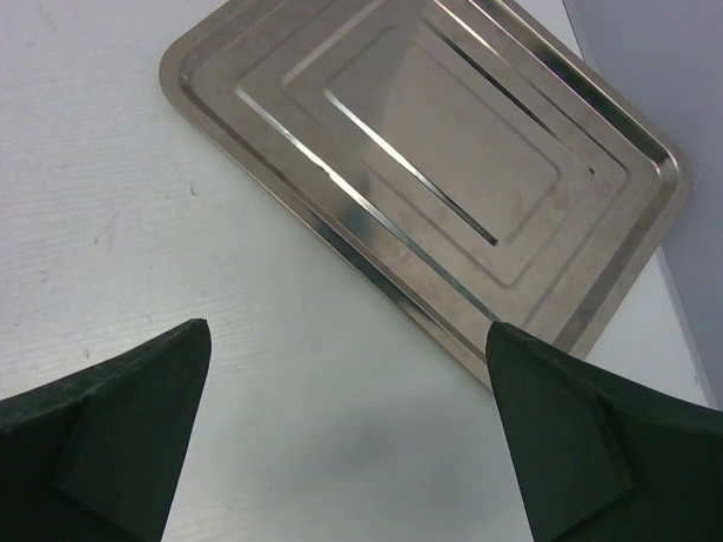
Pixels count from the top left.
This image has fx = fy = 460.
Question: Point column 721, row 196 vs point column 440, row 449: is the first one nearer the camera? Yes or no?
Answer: No

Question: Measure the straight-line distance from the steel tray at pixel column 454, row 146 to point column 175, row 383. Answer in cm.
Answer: Roughly 28.3 centimetres

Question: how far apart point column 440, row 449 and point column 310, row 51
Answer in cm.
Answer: Roughly 29.3 centimetres

